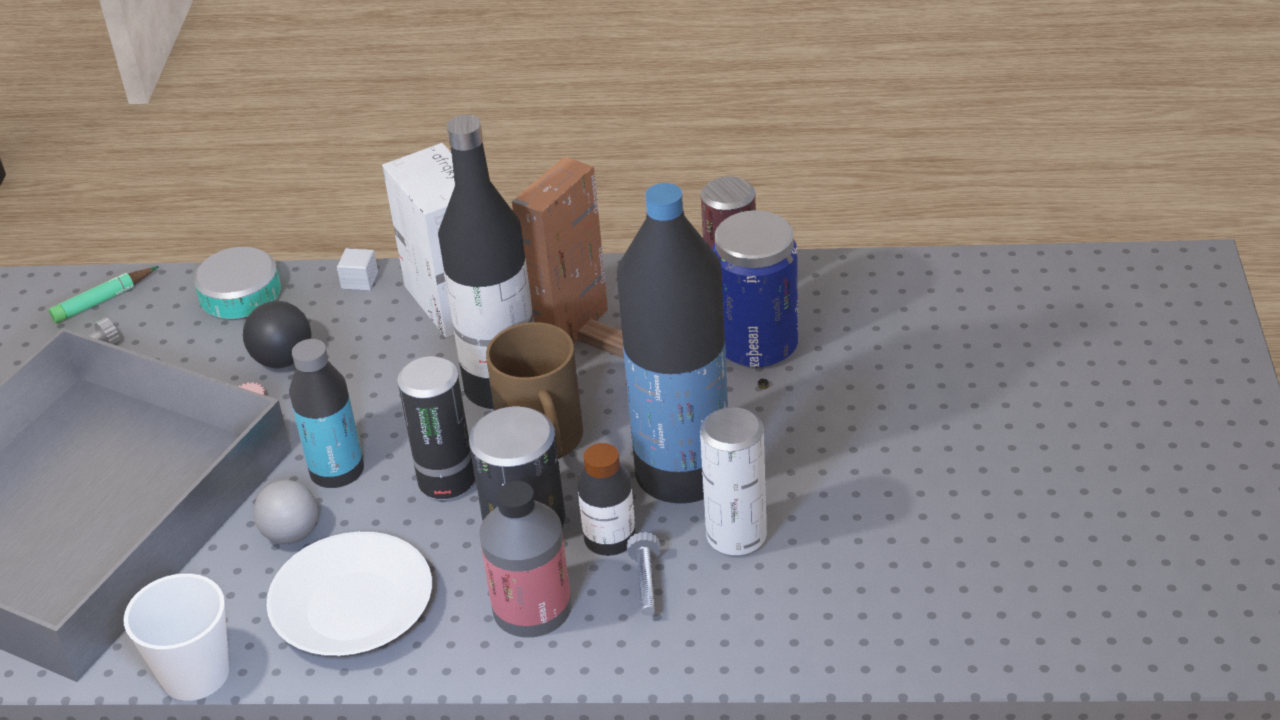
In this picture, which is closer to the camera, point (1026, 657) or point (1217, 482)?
point (1026, 657)

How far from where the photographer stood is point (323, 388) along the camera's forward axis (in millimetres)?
1677

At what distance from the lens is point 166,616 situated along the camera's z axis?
5.174 feet

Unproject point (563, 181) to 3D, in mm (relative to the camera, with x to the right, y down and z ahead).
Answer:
(-72, -168, 1784)

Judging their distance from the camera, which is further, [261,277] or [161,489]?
[261,277]

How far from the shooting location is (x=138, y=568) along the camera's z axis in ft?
5.322

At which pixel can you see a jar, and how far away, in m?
(758, 287), 1.763 m

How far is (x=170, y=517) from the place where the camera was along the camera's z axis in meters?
1.644

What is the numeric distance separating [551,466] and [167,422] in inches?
16.90

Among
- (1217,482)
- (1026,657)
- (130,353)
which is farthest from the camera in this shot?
(130,353)

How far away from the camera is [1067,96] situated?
11.064ft

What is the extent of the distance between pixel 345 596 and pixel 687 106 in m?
1.939

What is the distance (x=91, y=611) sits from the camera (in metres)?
1.580

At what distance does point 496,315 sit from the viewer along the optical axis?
1738 mm

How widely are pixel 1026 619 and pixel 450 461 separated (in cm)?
52.0

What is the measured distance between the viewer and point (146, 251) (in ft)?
10.493

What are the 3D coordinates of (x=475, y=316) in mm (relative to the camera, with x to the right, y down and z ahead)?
(-151, -40, 1739)

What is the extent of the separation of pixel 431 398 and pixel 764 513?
30.5cm

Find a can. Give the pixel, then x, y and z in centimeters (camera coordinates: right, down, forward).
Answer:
(436, 427), at (-17.9, 5.9, 166.1)
